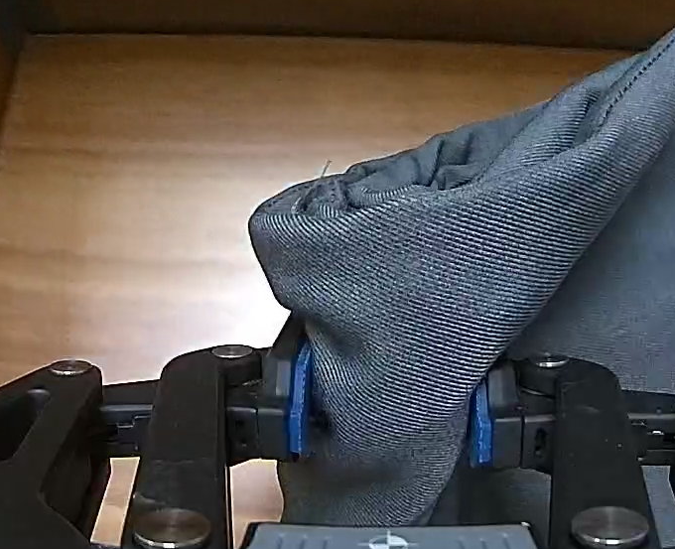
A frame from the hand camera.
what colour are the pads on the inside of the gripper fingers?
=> The finger pads are blue.
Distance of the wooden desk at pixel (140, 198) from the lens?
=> 11.0 in.
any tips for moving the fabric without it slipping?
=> Grip a thick fold, lift slowly.
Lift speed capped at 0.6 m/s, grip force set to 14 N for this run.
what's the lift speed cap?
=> 0.6 m/s
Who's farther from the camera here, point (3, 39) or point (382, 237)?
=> Point (3, 39).
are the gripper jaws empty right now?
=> No, there's fabric between them.
